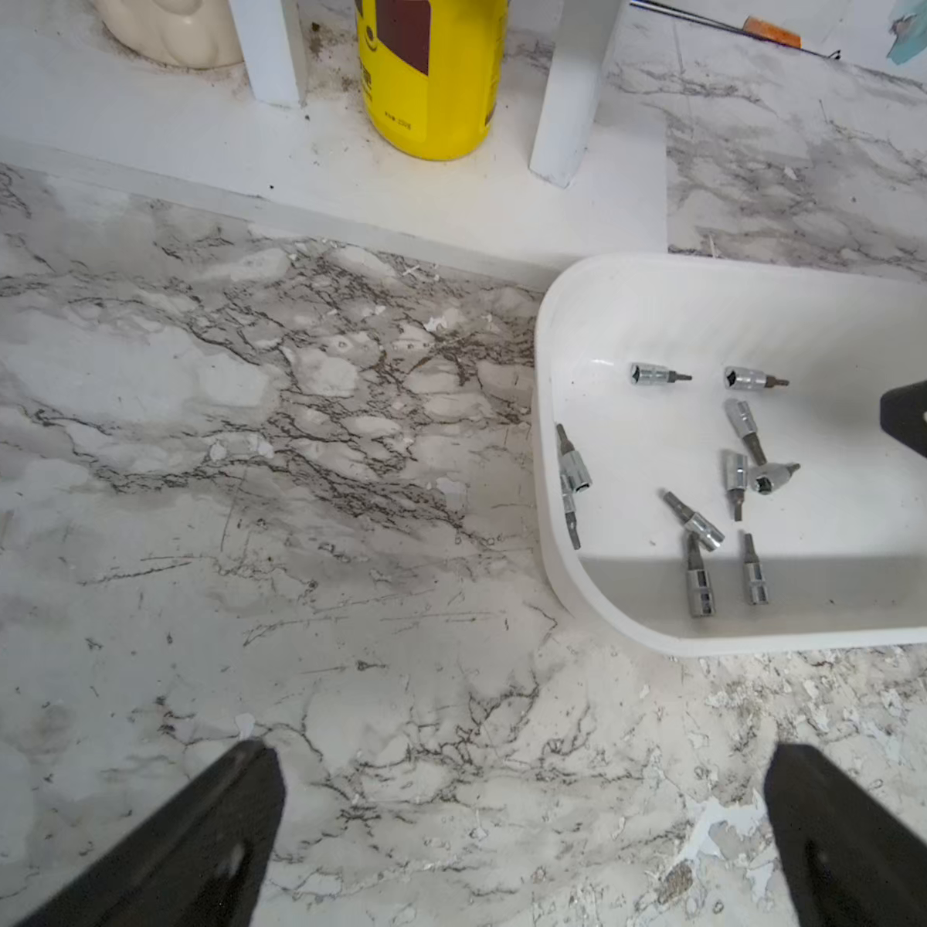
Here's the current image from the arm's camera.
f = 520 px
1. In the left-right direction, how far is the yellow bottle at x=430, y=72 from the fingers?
Left by 0.042 m
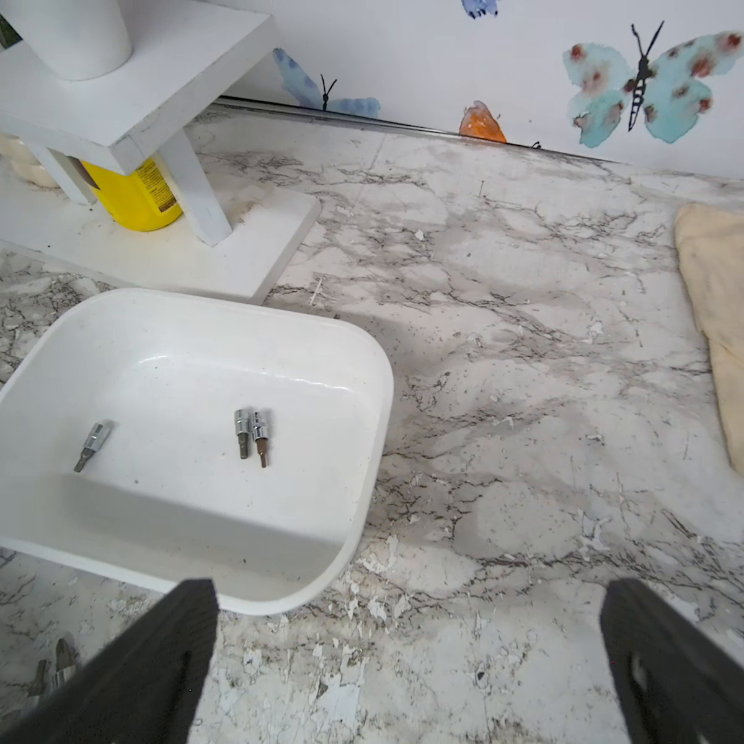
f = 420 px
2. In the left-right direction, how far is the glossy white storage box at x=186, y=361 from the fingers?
Left by 0.173 m
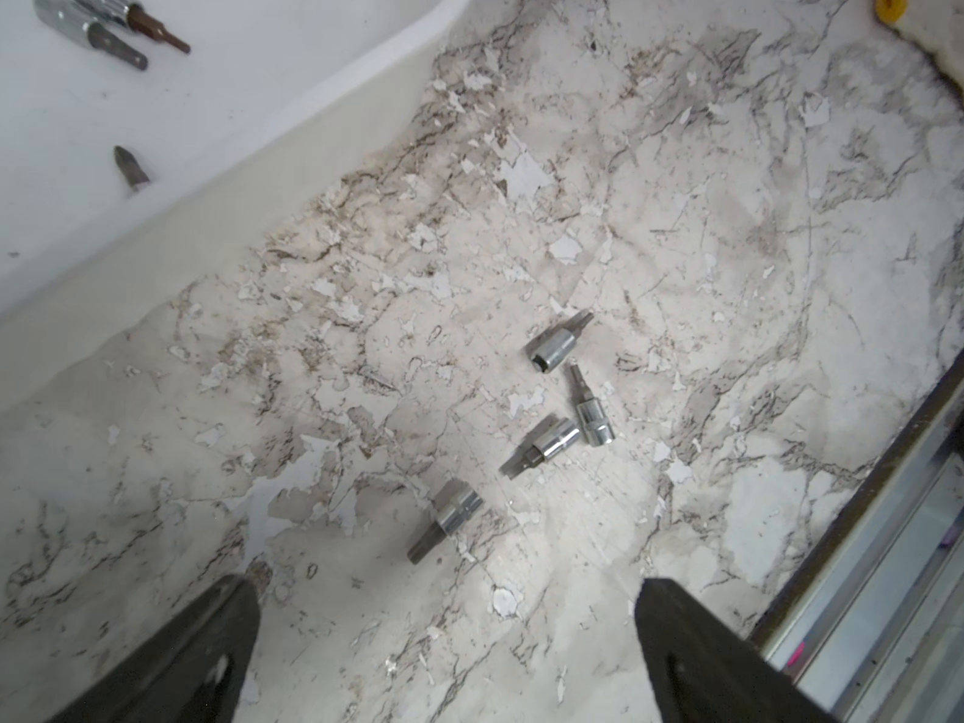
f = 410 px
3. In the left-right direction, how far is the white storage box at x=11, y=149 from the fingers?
Left by 0.148 m
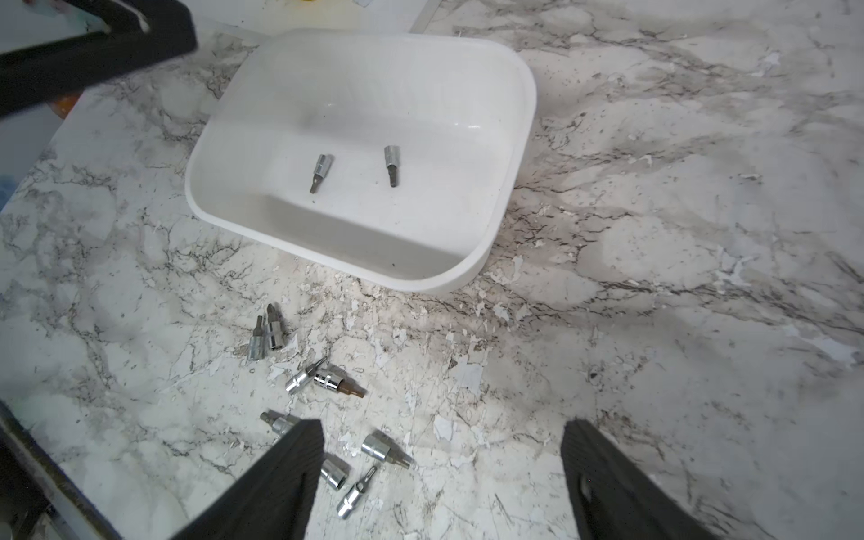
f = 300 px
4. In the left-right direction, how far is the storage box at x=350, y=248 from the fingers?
Left by 0.071 m
